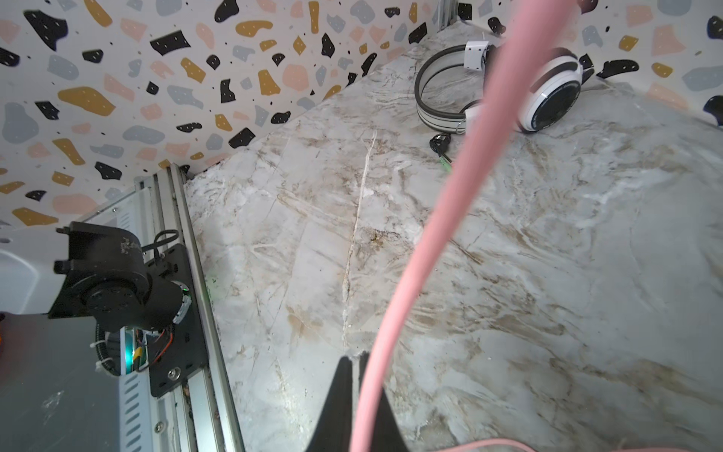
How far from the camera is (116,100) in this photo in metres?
0.43

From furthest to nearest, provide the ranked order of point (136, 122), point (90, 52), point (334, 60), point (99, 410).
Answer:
point (334, 60)
point (136, 122)
point (90, 52)
point (99, 410)

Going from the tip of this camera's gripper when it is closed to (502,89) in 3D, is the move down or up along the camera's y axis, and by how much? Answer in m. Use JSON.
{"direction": "up", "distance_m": 0.081}

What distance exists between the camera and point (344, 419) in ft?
0.21

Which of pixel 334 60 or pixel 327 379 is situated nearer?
pixel 327 379

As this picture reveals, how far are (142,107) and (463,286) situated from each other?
0.60 metres

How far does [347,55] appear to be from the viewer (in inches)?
23.10

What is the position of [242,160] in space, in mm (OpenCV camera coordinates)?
(-226, -118, 503)

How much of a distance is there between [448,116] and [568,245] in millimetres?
224

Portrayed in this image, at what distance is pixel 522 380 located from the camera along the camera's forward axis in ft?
0.82

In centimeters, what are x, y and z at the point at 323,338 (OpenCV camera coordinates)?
(-4.0, 13.0, 30.8)

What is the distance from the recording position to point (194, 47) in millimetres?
443

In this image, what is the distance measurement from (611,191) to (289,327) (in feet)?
1.46

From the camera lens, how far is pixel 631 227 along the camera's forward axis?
30.1cm

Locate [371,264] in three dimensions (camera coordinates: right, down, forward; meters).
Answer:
(0.021, 0.051, 0.343)

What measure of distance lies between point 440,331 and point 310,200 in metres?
0.26

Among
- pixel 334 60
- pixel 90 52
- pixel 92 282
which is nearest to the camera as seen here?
pixel 92 282

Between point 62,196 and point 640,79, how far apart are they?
40.63 inches

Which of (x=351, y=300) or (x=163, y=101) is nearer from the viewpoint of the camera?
(x=351, y=300)

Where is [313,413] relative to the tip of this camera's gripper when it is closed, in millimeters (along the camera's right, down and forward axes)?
(-45, 141, 178)

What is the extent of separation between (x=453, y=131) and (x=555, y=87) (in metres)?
0.13

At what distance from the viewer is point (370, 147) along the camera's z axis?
1.478 ft

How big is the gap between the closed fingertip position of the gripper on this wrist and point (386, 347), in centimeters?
2.4

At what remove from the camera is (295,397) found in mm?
282

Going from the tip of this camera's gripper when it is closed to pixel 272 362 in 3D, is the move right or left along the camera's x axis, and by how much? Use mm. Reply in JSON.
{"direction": "left", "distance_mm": 100}

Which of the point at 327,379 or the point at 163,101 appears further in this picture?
the point at 163,101

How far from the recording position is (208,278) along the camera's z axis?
38.3cm
